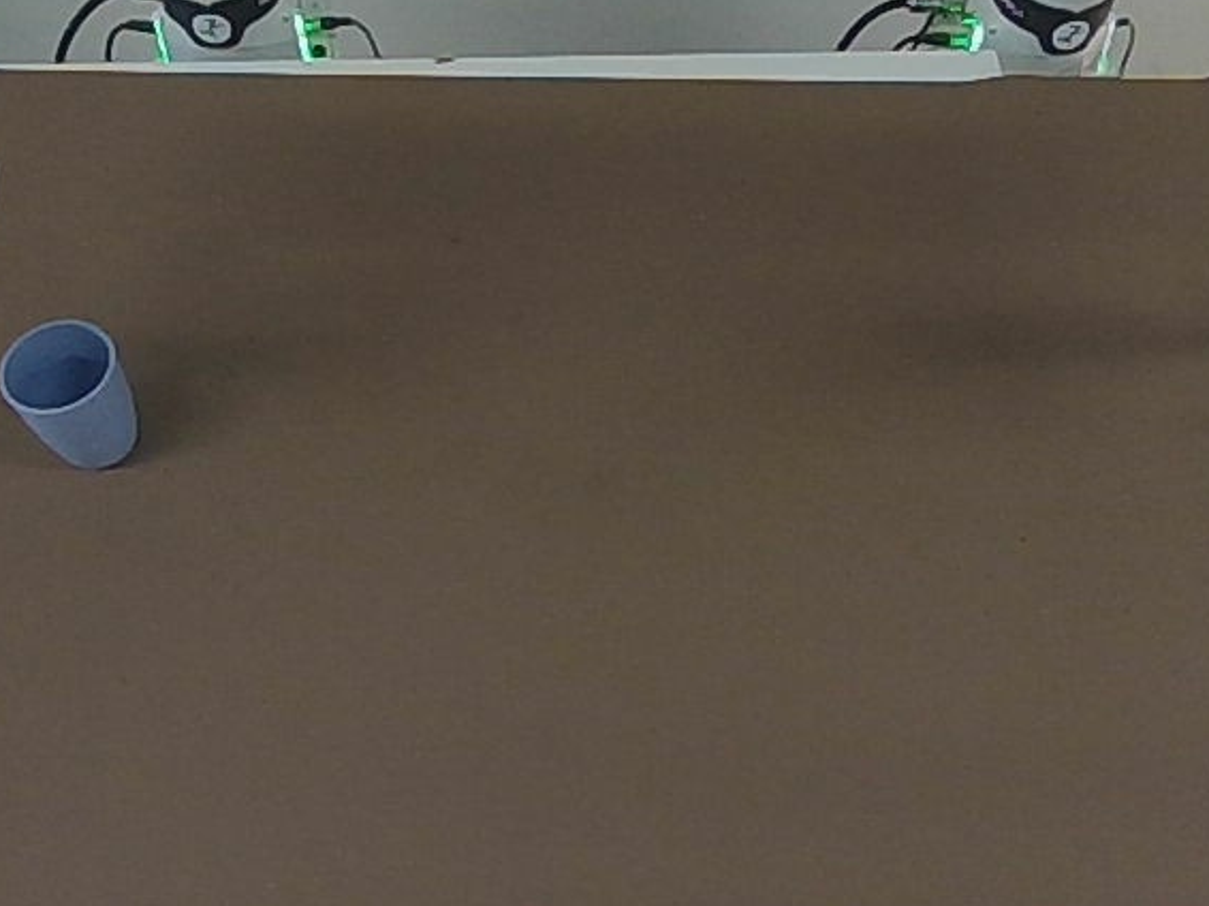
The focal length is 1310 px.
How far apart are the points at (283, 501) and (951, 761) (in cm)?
50.9
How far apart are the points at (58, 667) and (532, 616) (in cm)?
32.5
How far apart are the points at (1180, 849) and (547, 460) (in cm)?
50.0
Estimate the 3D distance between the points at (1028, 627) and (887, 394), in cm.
21.0
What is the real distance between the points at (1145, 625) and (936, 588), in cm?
14.6
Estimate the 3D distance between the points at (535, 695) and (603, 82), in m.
0.60
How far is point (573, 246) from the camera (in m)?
1.12
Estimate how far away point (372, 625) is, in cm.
92.3
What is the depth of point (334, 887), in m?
0.82
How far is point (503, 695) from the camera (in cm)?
89.6
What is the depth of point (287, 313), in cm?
107.7
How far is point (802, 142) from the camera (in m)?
1.20
